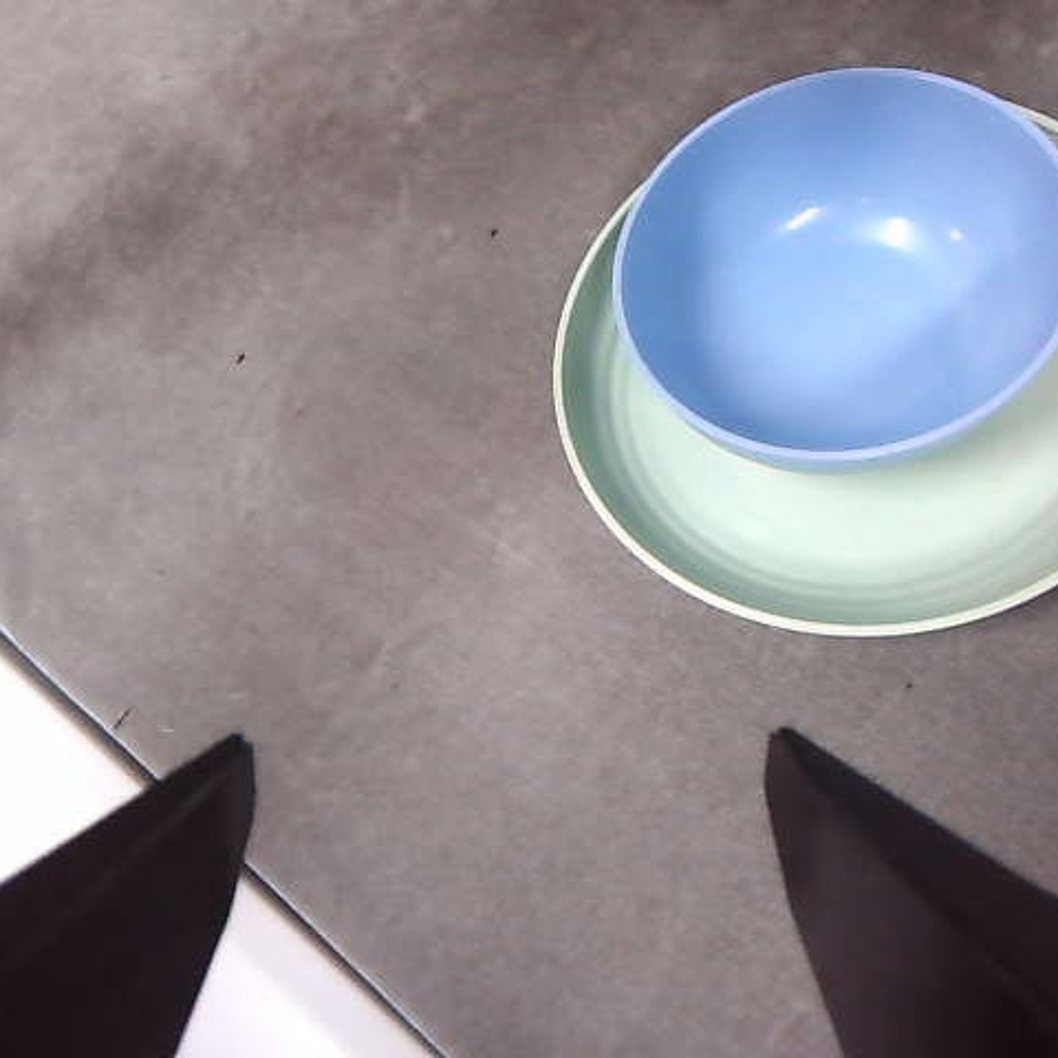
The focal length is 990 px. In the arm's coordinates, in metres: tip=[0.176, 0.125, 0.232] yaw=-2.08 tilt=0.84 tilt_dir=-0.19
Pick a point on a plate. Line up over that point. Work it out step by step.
Plate: at (933, 527)
Going straight down, the gripper lands at: (734, 888)
Offset right in the picture ~ 0.073 m
Offset up in the picture ~ 0.109 m
Picture right, in the arm's axes = (cos(yaw), sin(yaw)) = (cos(-2.08), sin(-2.08)) = (-0.487, -0.873)
Picture up, in the arm's axes = (-sin(yaw), cos(yaw)) = (0.873, -0.487)
Move = offset right * picture right + offset up * picture up = 0.073 * (-0.487, -0.873) + 0.109 * (0.873, -0.487) = (0.060, -0.117) m
Goal = tip + move = (0.176, 0.125) + (0.060, -0.117) = (0.236, 0.008) m
Distance to move = sqrt(0.060**2 + (-0.117)**2) = 0.131 m
Lined up to begin with (within 0.02 m)? 0.131 >= 0.02, so no
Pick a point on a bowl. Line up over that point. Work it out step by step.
Bowl: at (849, 258)
Going straight down, the gripper lands at: (734, 888)
Offset right in the picture ~ 0.060 m
Offset up in the picture ~ 0.216 m
Picture right, in the arm's axes = (cos(yaw), sin(yaw)) = (cos(-2.08), sin(-2.08)) = (-0.487, -0.873)
Picture up, in the arm's axes = (-sin(yaw), cos(yaw)) = (0.873, -0.487)
Move = offset right * picture right + offset up * picture up = 0.060 * (-0.487, -0.873) + 0.216 * (0.873, -0.487) = (0.159, -0.158) m
Goal = tip + move = (0.176, 0.125) + (0.159, -0.158) = (0.335, -0.033) m
Distance to move = sqrt(0.159**2 + (-0.158)**2) = 0.224 m
Lined up to begin with (within 0.02 m)? 0.224 >= 0.02, so no
